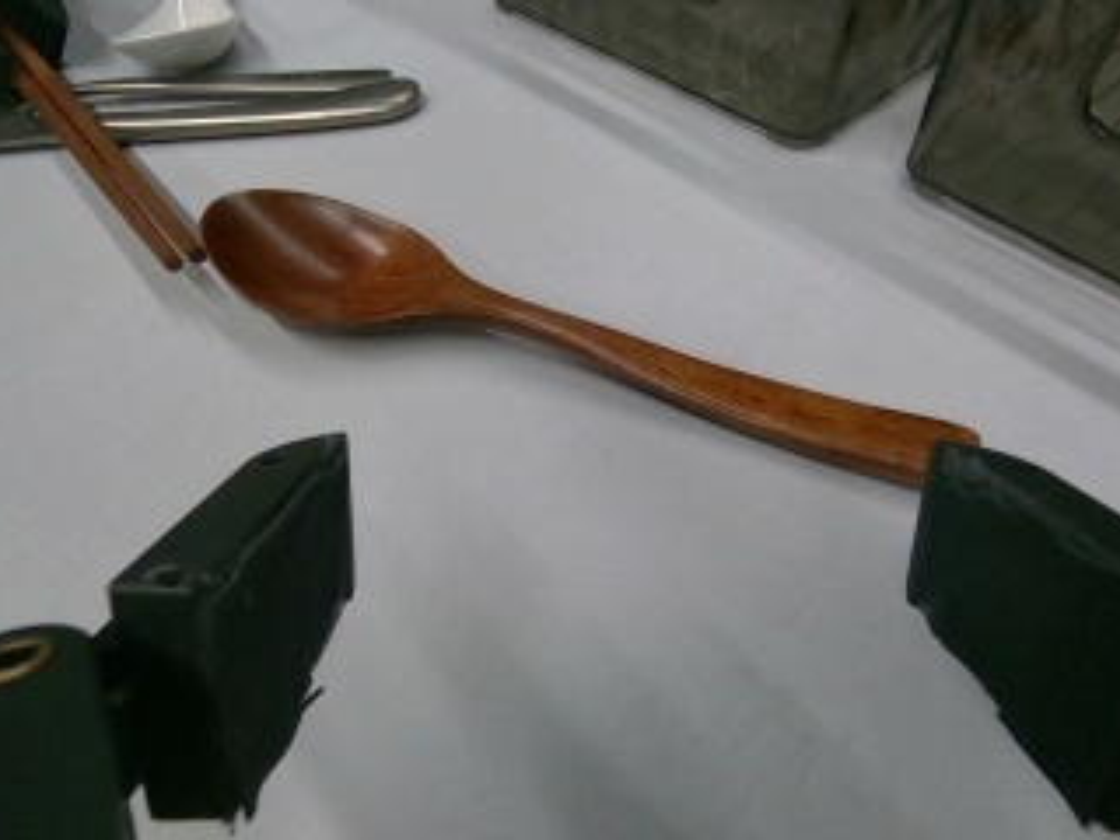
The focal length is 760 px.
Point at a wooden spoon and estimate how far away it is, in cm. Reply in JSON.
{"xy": [516, 316], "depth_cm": 17.0}
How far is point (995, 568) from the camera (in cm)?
8.0
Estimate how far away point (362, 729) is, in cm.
12.8
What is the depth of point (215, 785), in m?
0.063
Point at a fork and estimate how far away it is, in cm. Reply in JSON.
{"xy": [169, 85], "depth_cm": 25.8}
